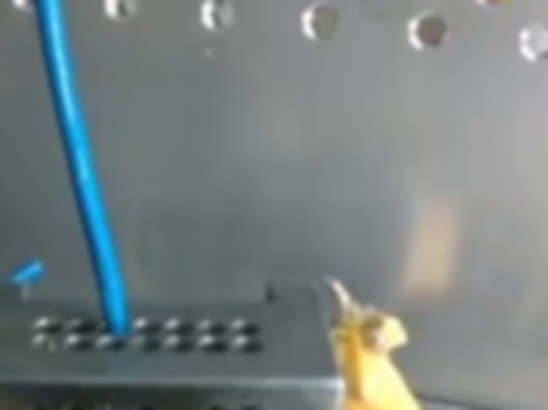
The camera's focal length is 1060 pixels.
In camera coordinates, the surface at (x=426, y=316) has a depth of 21.5 cm.
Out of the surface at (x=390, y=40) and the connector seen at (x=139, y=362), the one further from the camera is the surface at (x=390, y=40).
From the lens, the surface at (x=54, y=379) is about 11.5 cm away.
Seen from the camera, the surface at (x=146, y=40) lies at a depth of 21.8 cm.
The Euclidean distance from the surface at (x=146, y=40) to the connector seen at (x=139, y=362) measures 11.2 cm.
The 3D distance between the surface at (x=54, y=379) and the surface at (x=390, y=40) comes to 11.7 cm.
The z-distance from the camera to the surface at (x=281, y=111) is 21.5 cm.
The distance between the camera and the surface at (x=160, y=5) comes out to 21.6 cm.
